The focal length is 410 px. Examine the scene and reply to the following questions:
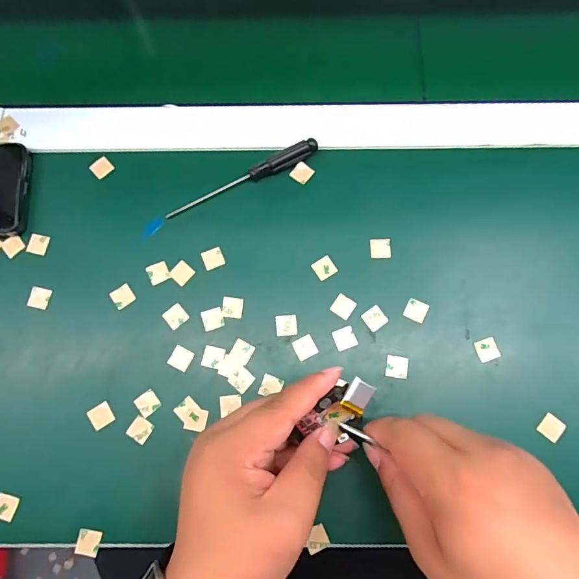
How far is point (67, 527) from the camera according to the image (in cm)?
28.3

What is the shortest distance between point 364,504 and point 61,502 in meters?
0.214

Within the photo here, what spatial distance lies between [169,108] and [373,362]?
0.925 feet

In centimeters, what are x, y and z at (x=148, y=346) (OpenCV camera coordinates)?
(-10.7, 4.3, 30.9)

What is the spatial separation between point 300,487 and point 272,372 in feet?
0.306

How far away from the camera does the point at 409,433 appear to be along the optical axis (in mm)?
225

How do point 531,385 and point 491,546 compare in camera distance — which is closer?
point 491,546

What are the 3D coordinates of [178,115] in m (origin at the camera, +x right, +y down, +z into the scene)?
(-0.101, -0.159, 0.371)

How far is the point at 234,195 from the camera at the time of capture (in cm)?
33.5

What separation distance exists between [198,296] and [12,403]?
0.517 ft

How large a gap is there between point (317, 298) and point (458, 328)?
0.109 metres

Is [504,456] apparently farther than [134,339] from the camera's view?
No

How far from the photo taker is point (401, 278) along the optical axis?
0.318 m

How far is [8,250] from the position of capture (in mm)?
325

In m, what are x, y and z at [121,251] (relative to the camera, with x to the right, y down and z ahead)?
(-0.136, -0.031, 0.328)

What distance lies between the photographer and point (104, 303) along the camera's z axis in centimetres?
31.7

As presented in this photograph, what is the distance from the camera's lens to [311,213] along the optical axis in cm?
33.0

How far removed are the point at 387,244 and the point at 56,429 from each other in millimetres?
286

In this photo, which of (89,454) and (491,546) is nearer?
(491,546)

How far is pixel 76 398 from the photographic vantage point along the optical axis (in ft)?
0.991

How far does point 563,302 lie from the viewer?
12.22 inches
